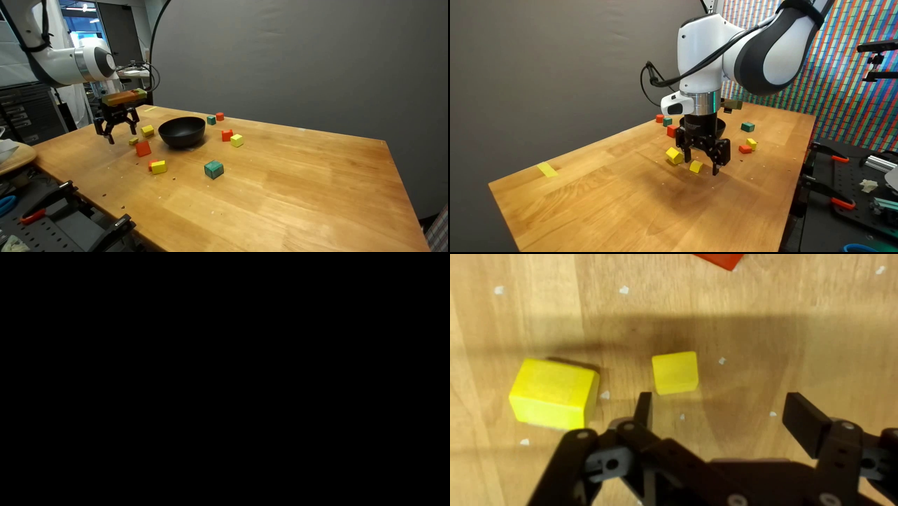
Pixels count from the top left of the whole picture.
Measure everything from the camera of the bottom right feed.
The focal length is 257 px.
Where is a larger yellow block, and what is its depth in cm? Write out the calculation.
Location: (553, 394)
Edges: (546, 427), (559, 361)
Apparent size = √((559 - 546)² + (427 - 361)²) = 67 px
Actual size ≈ 4.1 cm
Depth = focal length × actual size / apparent size = 257 × 4.1 / 67 = 15.7 cm
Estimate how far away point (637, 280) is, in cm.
16.6
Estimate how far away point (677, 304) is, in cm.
17.1
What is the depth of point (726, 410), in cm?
19.4
